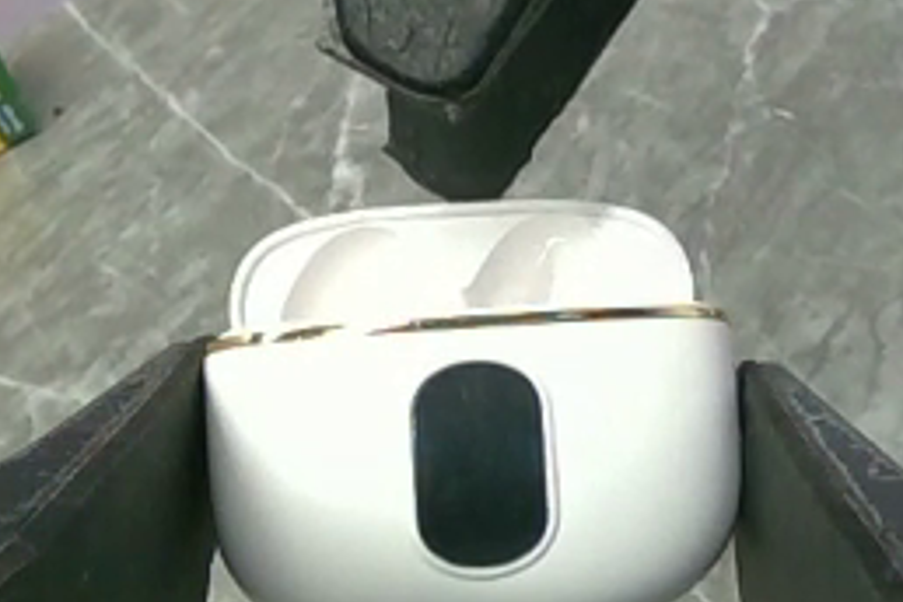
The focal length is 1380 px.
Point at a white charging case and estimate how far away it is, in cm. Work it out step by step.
Position in the image: (470, 407)
Edge pixels: (208, 439), (735, 407)
Apparent span = sqrt((735 - 208)**2 + (439 - 407)**2) = 528 px
Actual span ~ 5.1 cm
Distance = focal length * actual span / apparent span = 1380 * 5.1 / 528 = 13.3 cm
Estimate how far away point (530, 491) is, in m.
0.128
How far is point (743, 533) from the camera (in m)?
0.138
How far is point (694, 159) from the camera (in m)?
0.549
